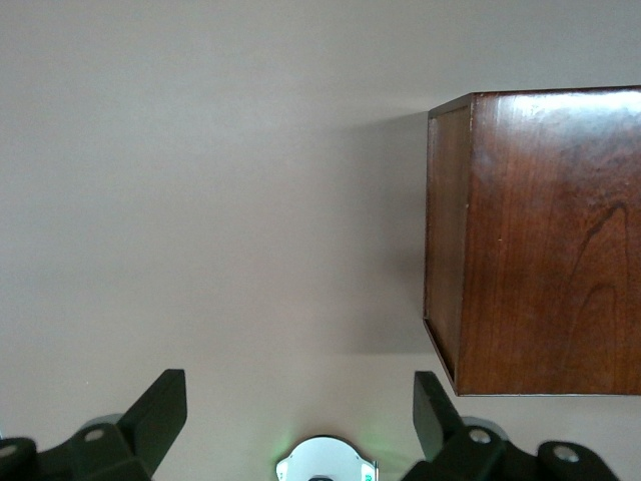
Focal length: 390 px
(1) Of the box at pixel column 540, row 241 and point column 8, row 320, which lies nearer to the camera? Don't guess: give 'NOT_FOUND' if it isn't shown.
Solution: the box at pixel column 540, row 241
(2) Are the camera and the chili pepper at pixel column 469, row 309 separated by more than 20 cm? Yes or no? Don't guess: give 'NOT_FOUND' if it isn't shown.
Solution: NOT_FOUND
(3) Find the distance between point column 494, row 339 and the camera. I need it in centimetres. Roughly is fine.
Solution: 44 cm
